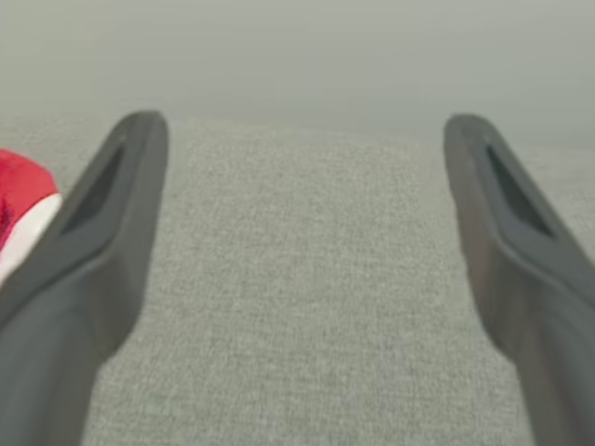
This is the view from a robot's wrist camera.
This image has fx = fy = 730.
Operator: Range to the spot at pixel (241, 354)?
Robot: Approximately 279 millimetres.
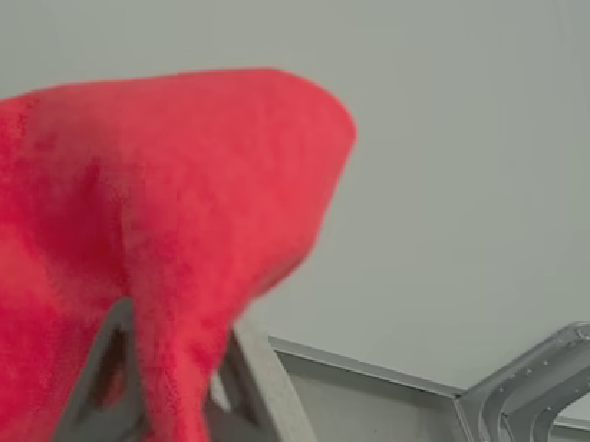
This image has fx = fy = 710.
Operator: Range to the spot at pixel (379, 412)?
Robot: Approximately 806 millimetres.
